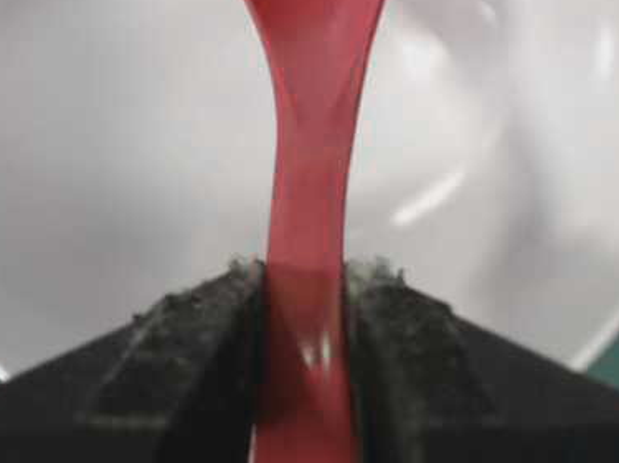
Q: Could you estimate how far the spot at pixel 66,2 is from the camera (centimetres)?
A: Approx. 22.3cm
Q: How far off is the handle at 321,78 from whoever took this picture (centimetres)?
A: Approx. 16.5cm
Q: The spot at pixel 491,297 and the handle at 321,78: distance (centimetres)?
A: Approx. 6.6cm
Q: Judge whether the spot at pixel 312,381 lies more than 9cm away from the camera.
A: Yes
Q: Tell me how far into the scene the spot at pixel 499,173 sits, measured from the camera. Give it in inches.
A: Approx. 8.6in
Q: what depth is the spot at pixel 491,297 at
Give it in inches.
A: Approx. 8.2in
